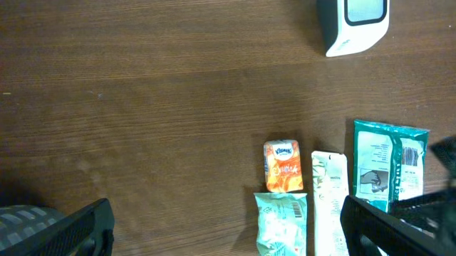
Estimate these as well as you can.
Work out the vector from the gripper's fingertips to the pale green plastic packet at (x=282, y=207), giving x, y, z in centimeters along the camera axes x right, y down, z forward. (8.1, 8.4, 24.9)
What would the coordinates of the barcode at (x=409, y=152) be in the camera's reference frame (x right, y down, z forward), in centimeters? (31.0, 4.1, 39.3)
